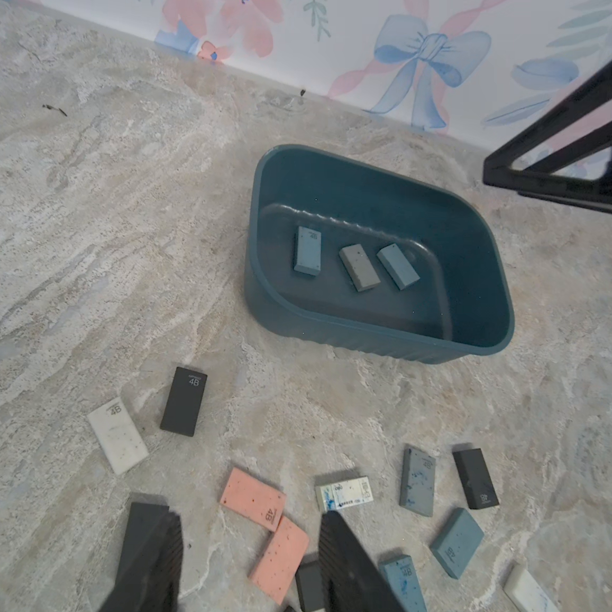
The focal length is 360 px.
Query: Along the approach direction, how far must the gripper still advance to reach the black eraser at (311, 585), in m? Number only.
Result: 0.077
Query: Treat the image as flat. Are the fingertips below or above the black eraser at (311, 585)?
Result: above
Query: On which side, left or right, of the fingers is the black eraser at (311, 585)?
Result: right
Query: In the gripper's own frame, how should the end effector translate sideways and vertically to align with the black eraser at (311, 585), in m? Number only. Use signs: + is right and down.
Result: (0.039, 0.168)
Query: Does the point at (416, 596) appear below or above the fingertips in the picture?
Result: below
